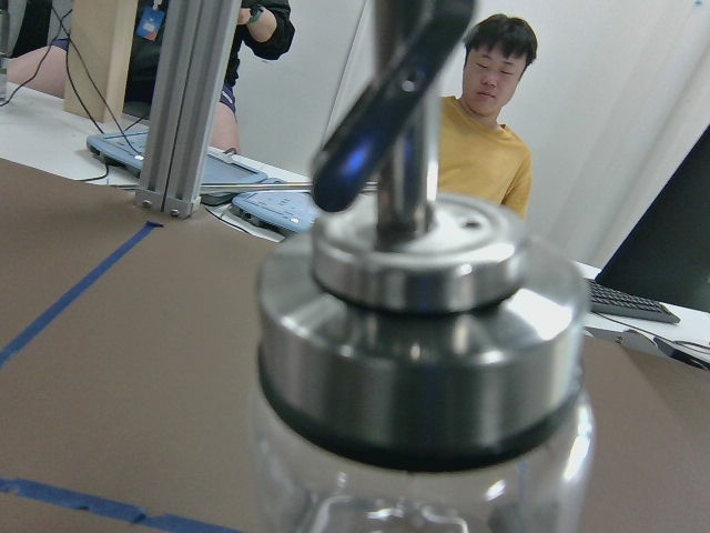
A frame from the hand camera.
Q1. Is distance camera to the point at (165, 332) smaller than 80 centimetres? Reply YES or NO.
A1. YES

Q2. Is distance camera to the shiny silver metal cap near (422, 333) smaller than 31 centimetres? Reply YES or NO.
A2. YES

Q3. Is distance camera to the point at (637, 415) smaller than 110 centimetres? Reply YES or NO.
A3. YES

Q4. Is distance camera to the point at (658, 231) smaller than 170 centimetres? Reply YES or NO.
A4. YES

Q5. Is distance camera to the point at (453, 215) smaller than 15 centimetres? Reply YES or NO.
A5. NO

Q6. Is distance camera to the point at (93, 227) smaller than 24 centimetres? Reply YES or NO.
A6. NO

